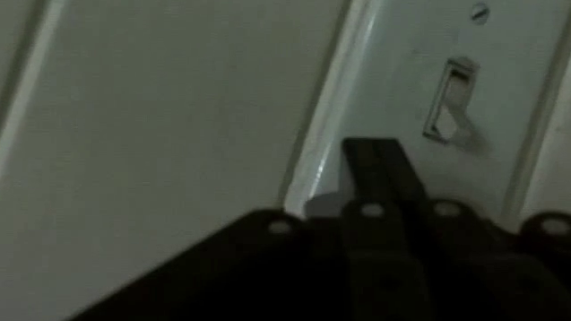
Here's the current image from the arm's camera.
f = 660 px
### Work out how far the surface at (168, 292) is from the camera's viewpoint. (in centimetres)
10.1 cm

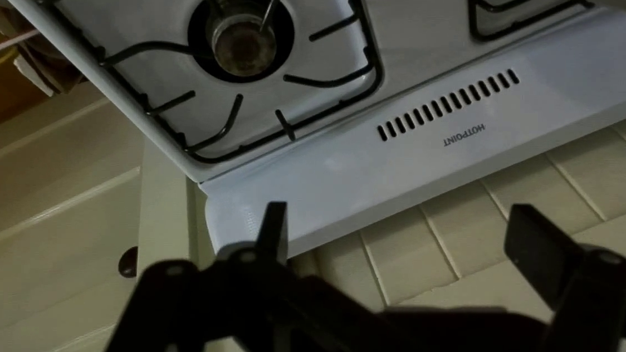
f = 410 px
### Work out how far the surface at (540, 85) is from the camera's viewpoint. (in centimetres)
43.1 cm

